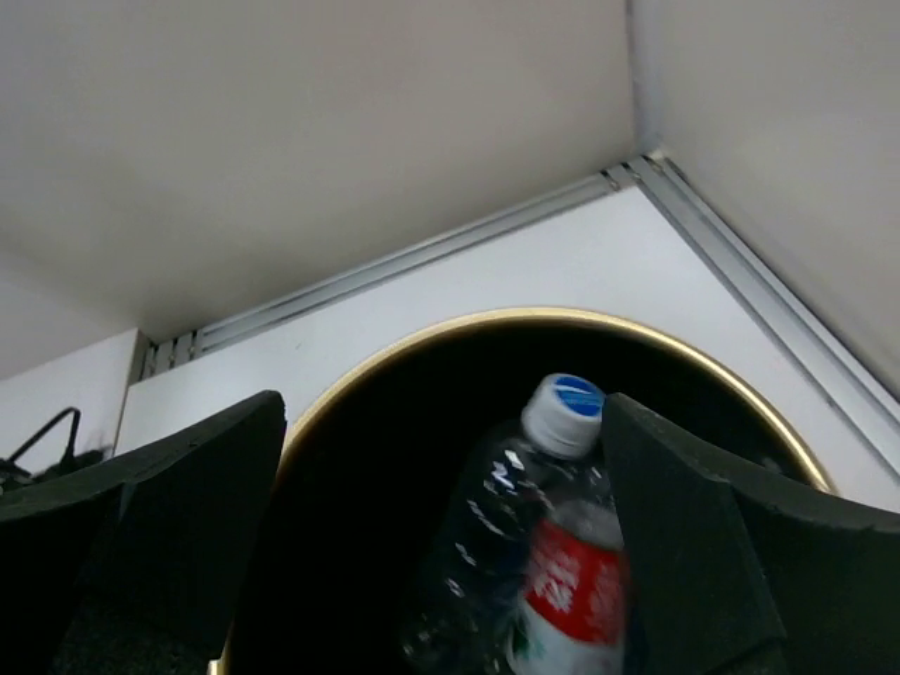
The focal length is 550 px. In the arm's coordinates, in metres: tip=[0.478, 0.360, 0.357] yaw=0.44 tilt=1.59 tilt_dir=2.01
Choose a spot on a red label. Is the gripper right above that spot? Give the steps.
Red label: pixel (577, 577)
Going straight down, the gripper lands at: (534, 605)
Error right in the picture ≈ 0.025 m
Error up in the picture ≈ 0.008 m
Picture right, in the arm's axes = (cos(yaw), sin(yaw)) = (cos(0.44), sin(0.44)) = (0.905, 0.426)
Picture up, in the arm's axes = (-sin(yaw), cos(yaw)) = (-0.426, 0.905)
Move = error right · picture right + error up · picture up = 0.025 · (0.905, 0.426) + 0.008 · (-0.426, 0.905) = (0.019, 0.018) m
Target = tip + move = (0.478, 0.360) + (0.019, 0.018) = (0.497, 0.378) m
Length of the move = √(0.019² + 0.018²) = 0.026 m
Lined up (within 0.02 m)? 0.026 ≥ 0.02, so no
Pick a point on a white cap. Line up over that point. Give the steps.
White cap: pixel (564, 411)
Going straight down, the gripper lands at: (534, 605)
Error right in the picture ≈ 0.031 m
Error up in the picture ≈ 0.065 m
Picture right, in the arm's axes = (cos(yaw), sin(yaw)) = (cos(0.44), sin(0.44)) = (0.905, 0.426)
Picture up, in the arm's axes = (-sin(yaw), cos(yaw)) = (-0.426, 0.905)
Move = error right · picture right + error up · picture up = 0.031 · (0.905, 0.426) + 0.065 · (-0.426, 0.905) = (0.000, 0.072) m
Target = tip + move = (0.478, 0.360) + (0.000, 0.072) = (0.478, 0.432) m
Length of the move = √(0.000² + 0.072²) = 0.072 m
Lined up to begin with (within 0.02 m)? 0.072 ≥ 0.02, so no
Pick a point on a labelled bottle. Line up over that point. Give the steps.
Labelled bottle: pixel (483, 506)
Going straight down, the gripper lands at: (534, 605)
Error right in the picture ≈ -0.020 m
Error up in the picture ≈ 0.042 m
Picture right, in the arm's axes = (cos(yaw), sin(yaw)) = (cos(0.44), sin(0.44)) = (0.905, 0.426)
Picture up, in the arm's axes = (-sin(yaw), cos(yaw)) = (-0.426, 0.905)
Move = error right · picture right + error up · picture up = -0.020 · (0.905, 0.426) + 0.042 · (-0.426, 0.905) = (-0.036, 0.029) m
Target = tip + move = (0.478, 0.360) + (-0.036, 0.029) = (0.442, 0.389) m
Length of the move = √((-0.036)² + 0.029²) = 0.046 m
Lined up to begin with (within 0.02 m)? 0.046 ≥ 0.02, so no
